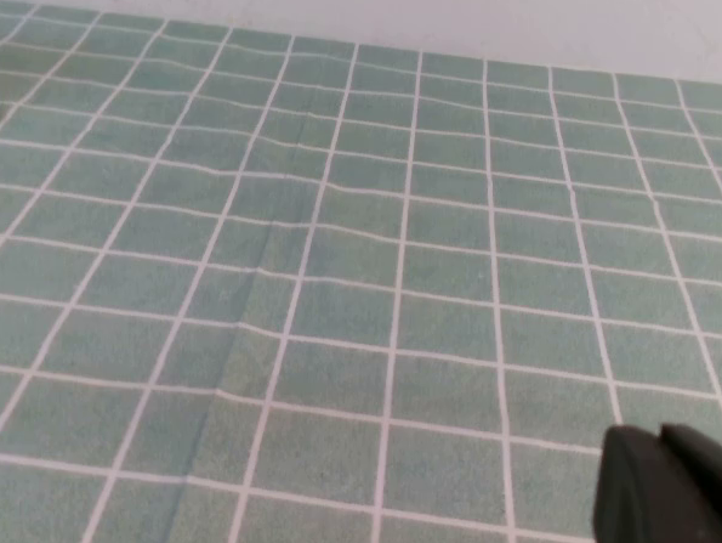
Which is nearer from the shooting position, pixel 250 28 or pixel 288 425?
pixel 288 425

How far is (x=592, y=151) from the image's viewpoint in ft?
1.413

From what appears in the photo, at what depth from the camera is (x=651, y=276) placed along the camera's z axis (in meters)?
0.352

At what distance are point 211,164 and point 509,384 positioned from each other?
0.193m

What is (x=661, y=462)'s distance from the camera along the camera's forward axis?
99 mm

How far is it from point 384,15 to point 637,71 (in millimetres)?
176

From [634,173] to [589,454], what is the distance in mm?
203

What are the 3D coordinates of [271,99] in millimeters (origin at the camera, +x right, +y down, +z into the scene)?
(-54, -103, 439)

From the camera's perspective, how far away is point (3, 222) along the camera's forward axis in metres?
0.333

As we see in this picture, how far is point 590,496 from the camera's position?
25.9 centimetres

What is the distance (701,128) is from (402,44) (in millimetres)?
199

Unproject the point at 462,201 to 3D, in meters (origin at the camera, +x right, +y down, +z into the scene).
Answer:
(0.053, -0.037, 0.382)

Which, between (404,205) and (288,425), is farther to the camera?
(404,205)

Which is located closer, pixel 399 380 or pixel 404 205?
pixel 399 380

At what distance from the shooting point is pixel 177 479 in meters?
0.247

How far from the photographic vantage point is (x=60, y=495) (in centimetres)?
23.9

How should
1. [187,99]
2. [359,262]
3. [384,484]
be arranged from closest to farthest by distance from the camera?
[384,484]
[359,262]
[187,99]

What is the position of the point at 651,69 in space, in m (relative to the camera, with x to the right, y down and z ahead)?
(0.196, -0.136, 0.503)

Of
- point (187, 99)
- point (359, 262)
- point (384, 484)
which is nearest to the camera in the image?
point (384, 484)

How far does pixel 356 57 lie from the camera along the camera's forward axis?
48.7 centimetres

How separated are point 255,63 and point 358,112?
3.20 inches

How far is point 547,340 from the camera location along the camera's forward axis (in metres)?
0.314

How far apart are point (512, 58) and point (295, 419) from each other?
0.332 m
